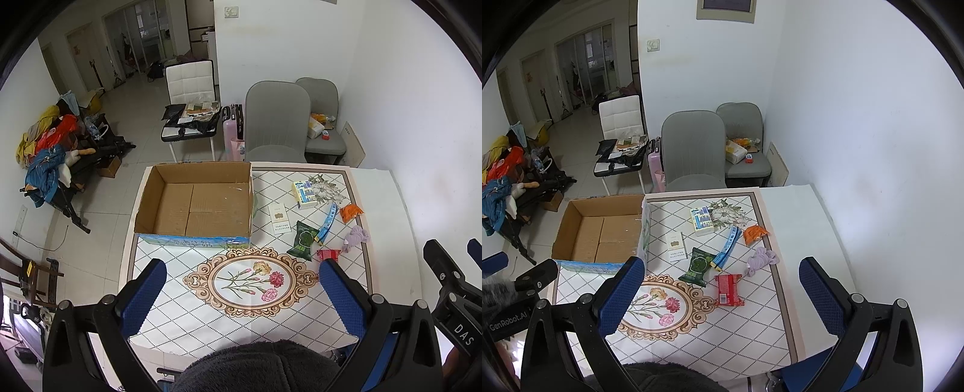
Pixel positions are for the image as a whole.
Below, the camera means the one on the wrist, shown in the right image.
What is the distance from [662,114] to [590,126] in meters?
2.422

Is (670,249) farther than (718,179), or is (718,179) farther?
(718,179)

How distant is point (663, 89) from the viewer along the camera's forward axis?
1145mm

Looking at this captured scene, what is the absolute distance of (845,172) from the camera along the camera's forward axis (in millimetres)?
620

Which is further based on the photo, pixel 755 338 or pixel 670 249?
pixel 670 249

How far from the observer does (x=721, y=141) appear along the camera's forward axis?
108.0 centimetres

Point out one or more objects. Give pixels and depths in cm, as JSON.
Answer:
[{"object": "green snack bag", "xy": [698, 266], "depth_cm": 52.4}, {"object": "red packet", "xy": [728, 290], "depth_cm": 50.5}, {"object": "lilac cloth", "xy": [762, 259], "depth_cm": 56.3}, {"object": "white tissue pack", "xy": [702, 221], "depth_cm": 62.4}, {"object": "white flat carton", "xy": [676, 245], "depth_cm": 59.5}, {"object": "orange packet", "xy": [754, 234], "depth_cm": 60.8}]

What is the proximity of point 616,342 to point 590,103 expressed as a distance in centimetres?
479.1

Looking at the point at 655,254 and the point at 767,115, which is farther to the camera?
the point at 767,115

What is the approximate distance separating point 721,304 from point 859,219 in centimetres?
57.6

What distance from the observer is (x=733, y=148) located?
1327 mm

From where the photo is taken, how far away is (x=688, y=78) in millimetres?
1103

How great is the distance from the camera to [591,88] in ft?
9.557

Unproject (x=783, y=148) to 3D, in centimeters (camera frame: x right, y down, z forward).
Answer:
(42.0, -37.9, 117.1)

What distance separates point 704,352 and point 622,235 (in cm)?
47.8

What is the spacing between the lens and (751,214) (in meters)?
0.709

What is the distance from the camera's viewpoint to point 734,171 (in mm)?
1291

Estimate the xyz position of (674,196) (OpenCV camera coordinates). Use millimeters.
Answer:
(-189, -32, 738)
